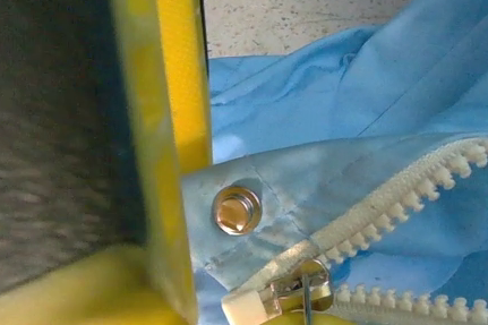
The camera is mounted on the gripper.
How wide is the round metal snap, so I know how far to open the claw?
0.012 meters
